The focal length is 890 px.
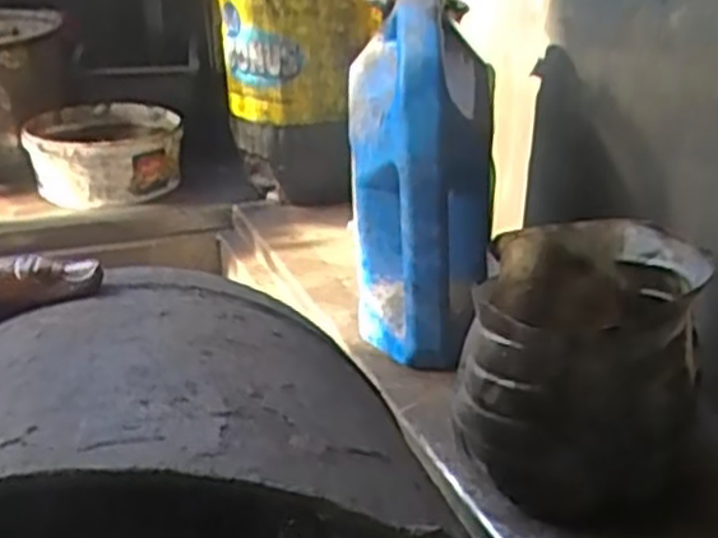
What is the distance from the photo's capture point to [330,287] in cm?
96.5

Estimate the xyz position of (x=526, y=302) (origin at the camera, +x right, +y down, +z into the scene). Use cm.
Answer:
(12.8, 2.6, 67.3)

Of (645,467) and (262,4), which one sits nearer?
(645,467)

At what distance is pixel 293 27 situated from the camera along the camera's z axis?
3.487 ft

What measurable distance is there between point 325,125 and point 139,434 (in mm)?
827

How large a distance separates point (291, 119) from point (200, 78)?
0.27 meters

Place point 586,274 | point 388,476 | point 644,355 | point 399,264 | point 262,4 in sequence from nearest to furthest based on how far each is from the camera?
point 388,476 → point 644,355 → point 586,274 → point 399,264 → point 262,4

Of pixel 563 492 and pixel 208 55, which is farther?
pixel 208 55

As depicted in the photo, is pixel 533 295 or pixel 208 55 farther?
pixel 208 55

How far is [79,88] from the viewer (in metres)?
1.40

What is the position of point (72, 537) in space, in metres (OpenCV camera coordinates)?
(-0.165, 0.155, 0.517)

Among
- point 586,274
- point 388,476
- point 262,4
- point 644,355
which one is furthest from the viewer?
point 262,4

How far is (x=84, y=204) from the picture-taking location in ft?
3.83

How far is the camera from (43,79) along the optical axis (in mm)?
1280

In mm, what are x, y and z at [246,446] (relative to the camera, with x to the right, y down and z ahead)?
(-35, 56, 278)

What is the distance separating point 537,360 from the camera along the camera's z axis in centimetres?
53.7

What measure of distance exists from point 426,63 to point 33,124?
720mm

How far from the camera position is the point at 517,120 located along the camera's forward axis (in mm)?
897

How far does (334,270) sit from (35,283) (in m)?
0.56

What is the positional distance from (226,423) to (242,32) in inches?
33.47

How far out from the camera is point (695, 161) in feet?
2.49

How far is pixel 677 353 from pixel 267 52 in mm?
671

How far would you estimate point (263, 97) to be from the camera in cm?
110.1
